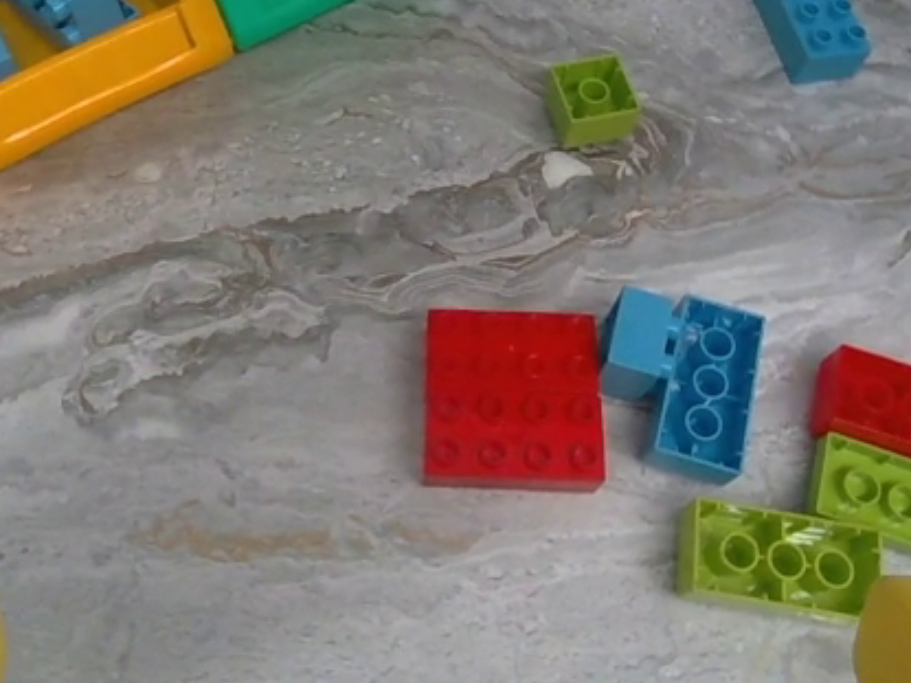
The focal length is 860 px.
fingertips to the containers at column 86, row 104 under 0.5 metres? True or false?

True

